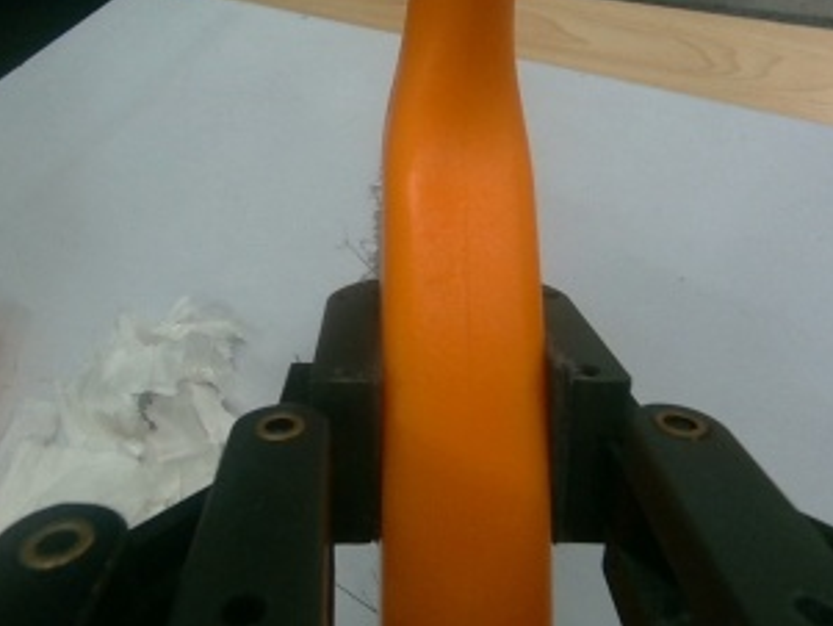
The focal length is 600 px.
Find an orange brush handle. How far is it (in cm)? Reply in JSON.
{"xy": [466, 463], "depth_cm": 7.8}
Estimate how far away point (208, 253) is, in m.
0.283
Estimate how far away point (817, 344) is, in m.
0.194
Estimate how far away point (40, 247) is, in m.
0.313
